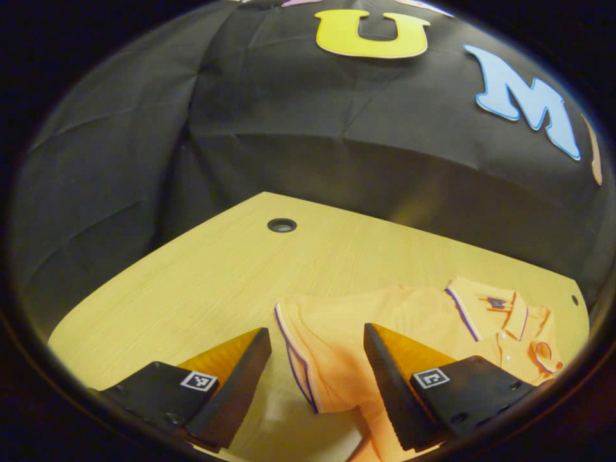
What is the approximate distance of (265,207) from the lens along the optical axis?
0.448 meters

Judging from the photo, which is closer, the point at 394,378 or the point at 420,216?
the point at 394,378

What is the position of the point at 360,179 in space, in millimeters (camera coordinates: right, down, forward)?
(115, -129, 427)

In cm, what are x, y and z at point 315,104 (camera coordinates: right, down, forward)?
(1.4, -33.1, 38.7)

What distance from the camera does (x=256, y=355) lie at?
0.102m

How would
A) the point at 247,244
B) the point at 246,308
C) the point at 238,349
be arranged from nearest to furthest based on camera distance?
the point at 238,349
the point at 246,308
the point at 247,244

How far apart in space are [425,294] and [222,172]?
25.20 inches

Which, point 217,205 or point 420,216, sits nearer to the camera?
point 420,216

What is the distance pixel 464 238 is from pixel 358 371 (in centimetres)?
40.8

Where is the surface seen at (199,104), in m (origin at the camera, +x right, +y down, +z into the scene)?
(-0.379, -0.497, 0.505)

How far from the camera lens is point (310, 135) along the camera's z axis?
1.405 ft

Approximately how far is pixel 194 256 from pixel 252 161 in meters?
0.374

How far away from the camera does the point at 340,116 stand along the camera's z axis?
37.9 centimetres

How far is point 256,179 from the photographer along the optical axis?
55.1cm

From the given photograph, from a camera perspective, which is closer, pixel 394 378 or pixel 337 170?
pixel 394 378

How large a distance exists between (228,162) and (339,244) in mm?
459

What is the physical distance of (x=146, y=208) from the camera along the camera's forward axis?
587mm

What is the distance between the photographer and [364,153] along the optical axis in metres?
0.396

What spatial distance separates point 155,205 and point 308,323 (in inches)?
29.84

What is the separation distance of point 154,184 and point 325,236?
0.677 m

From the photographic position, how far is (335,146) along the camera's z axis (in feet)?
1.369

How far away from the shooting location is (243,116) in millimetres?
472

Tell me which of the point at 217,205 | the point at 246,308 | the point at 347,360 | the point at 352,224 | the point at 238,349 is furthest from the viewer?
the point at 217,205
